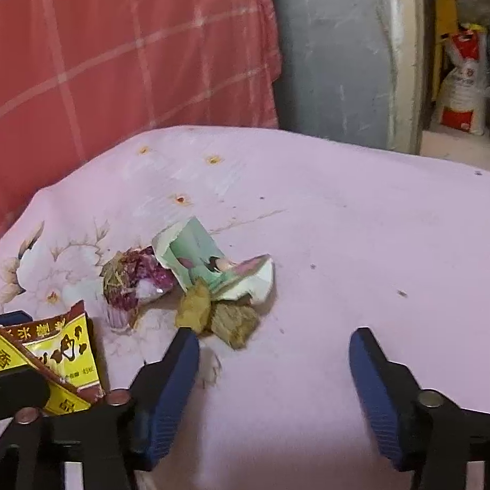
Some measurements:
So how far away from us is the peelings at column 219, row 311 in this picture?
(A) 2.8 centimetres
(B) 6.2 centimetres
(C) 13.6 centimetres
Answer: C
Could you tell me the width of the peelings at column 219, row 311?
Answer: 2.0 centimetres
